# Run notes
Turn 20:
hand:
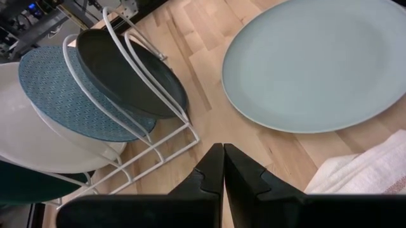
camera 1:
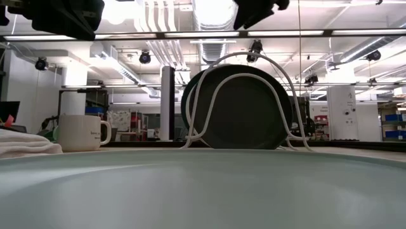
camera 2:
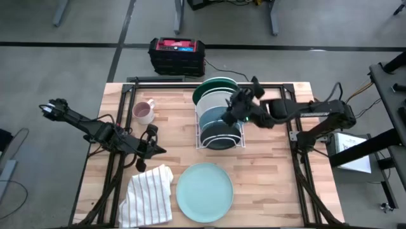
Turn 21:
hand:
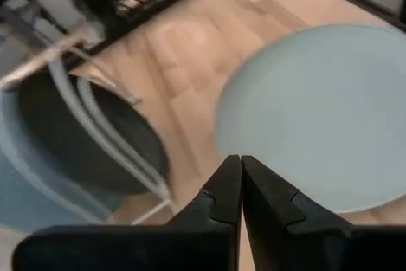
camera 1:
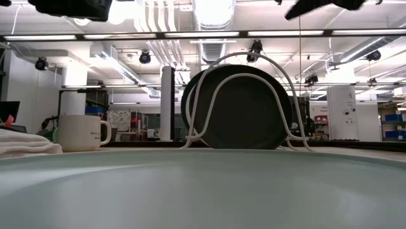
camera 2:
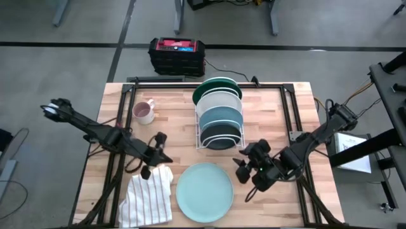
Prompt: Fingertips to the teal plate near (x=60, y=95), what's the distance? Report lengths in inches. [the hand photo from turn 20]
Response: 11.2 in

